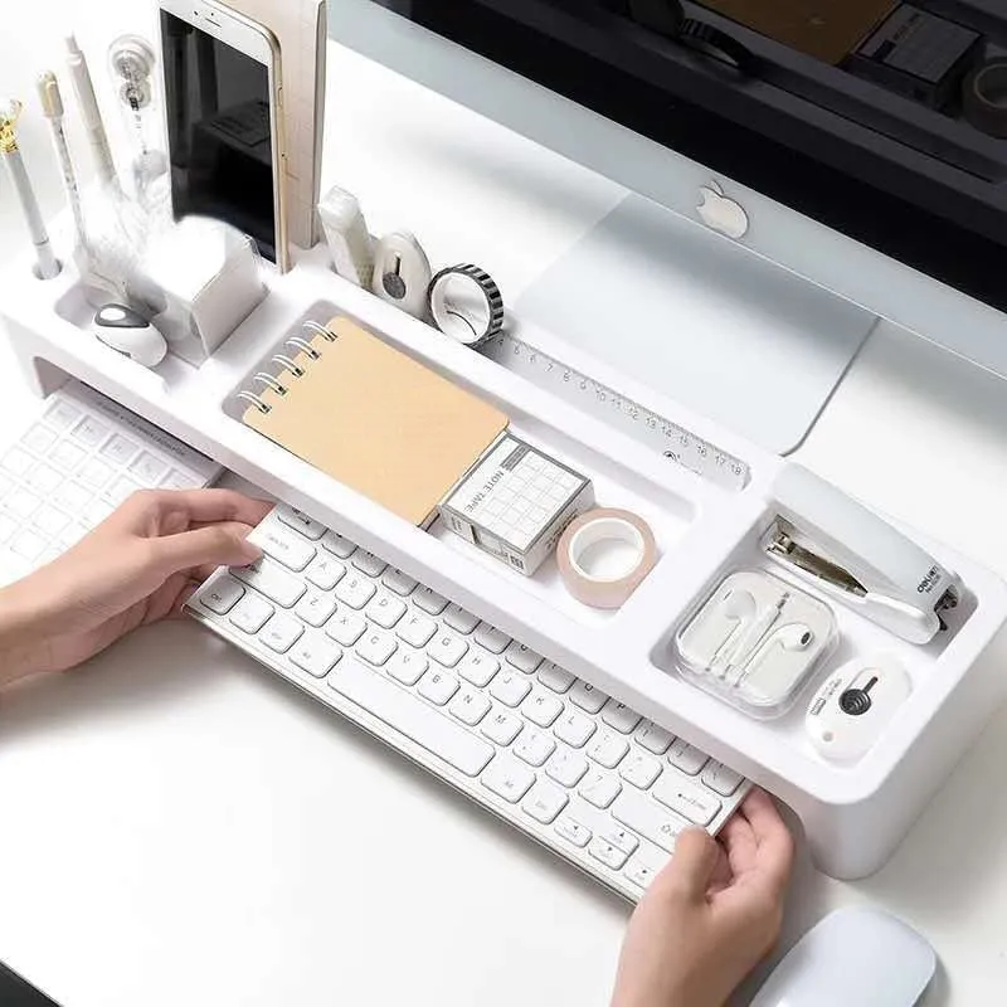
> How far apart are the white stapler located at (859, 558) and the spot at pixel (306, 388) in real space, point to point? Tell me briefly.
About 0.3 m, straight-line.
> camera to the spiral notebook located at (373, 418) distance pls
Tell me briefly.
1.3 m.
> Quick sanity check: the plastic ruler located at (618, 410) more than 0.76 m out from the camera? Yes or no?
Yes.
